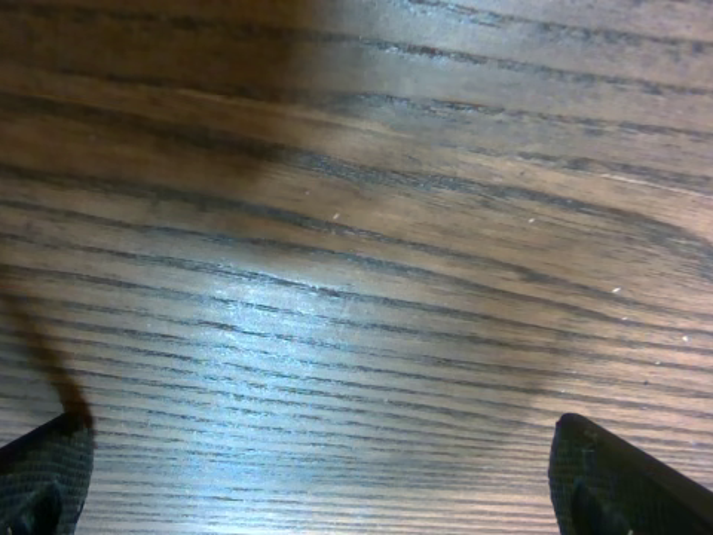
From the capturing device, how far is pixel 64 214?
0.228 ft

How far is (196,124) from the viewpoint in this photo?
0.218 feet

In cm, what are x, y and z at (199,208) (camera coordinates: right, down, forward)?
(-2.4, -0.9, 7.3)

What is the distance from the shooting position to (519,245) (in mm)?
87

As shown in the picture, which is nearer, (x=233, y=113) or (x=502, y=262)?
(x=233, y=113)

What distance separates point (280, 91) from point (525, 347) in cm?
6.8

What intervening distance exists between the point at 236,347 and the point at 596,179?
68mm

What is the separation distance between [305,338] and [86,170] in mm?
46

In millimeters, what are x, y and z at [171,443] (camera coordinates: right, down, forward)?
(-39, 37, 98)

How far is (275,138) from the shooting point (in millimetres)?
70

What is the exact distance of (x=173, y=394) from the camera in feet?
0.300

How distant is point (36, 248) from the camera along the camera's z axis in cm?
7.2

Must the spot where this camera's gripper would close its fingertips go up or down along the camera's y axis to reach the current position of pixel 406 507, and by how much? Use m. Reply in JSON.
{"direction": "down", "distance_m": 0.027}

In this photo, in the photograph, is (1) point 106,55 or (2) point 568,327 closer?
(1) point 106,55

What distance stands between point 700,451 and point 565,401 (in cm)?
4.7

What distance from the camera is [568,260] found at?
0.090 metres

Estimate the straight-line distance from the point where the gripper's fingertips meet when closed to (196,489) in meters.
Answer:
0.034

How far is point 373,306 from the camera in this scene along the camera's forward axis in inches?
3.48

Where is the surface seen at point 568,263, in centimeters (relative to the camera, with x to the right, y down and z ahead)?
(3.8, -0.1, 9.0)

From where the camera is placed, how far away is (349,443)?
0.107 m

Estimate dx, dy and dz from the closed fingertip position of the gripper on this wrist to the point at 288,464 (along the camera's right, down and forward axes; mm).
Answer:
(-6, 10, 12)

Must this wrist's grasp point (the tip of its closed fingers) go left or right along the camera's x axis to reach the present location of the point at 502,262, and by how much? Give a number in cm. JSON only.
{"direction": "right", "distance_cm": 3.5}

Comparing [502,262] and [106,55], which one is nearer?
[106,55]

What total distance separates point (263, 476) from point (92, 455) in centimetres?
3.7
